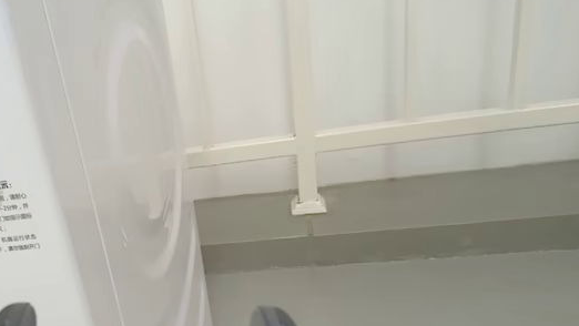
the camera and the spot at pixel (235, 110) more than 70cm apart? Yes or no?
yes

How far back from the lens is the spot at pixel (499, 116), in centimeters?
around 129cm

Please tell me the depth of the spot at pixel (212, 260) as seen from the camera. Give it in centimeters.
around 119cm

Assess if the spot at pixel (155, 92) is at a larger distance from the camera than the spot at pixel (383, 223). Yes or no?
no

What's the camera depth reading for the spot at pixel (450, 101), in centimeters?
around 133cm

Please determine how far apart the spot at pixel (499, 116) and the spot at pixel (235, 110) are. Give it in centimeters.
around 53cm

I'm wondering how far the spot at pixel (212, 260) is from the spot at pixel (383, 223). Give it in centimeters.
around 36cm

